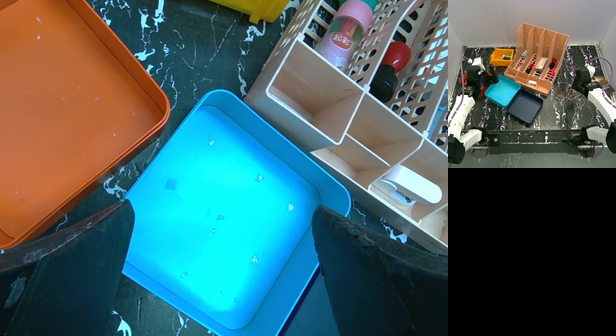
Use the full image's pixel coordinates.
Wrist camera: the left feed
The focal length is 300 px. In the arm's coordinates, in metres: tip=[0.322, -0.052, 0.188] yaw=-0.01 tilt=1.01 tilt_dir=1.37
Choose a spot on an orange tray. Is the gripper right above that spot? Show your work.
Orange tray: pixel (39, 105)
Where the gripper would land: (174, 204)
Error right in the picture ≈ -0.130 m
Error up in the picture ≈ 0.094 m
Picture right, in the arm's axes = (cos(yaw), sin(yaw)) = (cos(-0.01), sin(-0.01)) = (1.000, -0.010)
Picture up, in the arm's axes = (-sin(yaw), cos(yaw)) = (0.010, 1.000)
Move = error right × picture right + error up × picture up = -0.130 × (1.000, -0.010) + 0.094 × (0.010, 1.000) = (-0.129, 0.095) m
Goal = tip + move = (0.322, -0.052) + (-0.129, 0.095) = (0.193, 0.043) m
Distance to move = √((-0.129)² + 0.095²) = 0.160 m
Lined up (within 0.02 m)? 0.160 ≥ 0.02, so no
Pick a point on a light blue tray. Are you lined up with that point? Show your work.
Light blue tray: pixel (199, 155)
Where the gripper would land: (174, 204)
Error right in the picture ≈ 0.025 m
Error up in the picture ≈ 0.052 m
Picture right, in the arm's axes = (cos(yaw), sin(yaw)) = (cos(-0.01), sin(-0.01)) = (1.000, -0.010)
Picture up, in the arm's axes = (-sin(yaw), cos(yaw)) = (0.010, 1.000)
Move = error right × picture right + error up × picture up = 0.025 × (1.000, -0.010) + 0.052 × (0.010, 1.000) = (0.026, 0.052) m
Goal = tip + move = (0.322, -0.052) + (0.026, 0.052) = (0.348, 0.000) m
Distance to move = √(0.026² + 0.052²) = 0.058 m
Lined up (within 0.02 m)? 0.058 ≥ 0.02, so no
